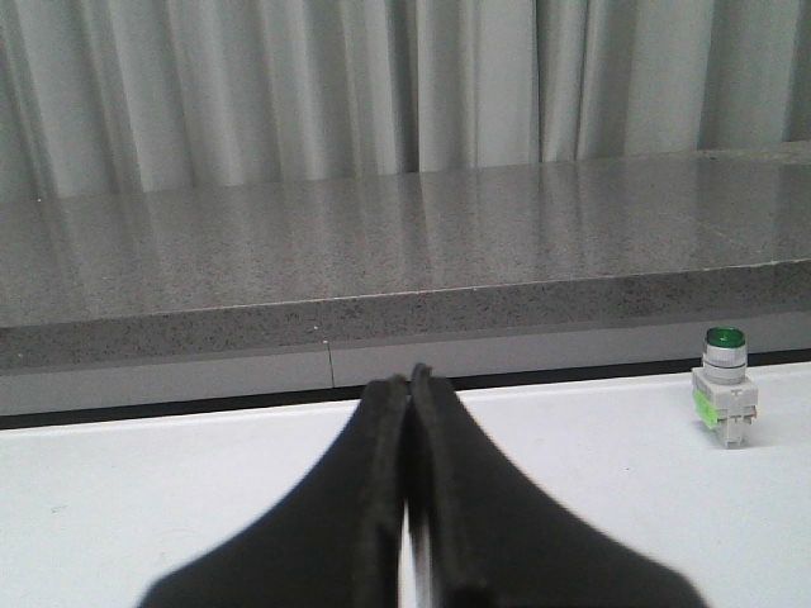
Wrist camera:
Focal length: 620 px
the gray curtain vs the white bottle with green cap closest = the white bottle with green cap
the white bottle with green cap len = 84 mm
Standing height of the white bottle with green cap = 81 mm
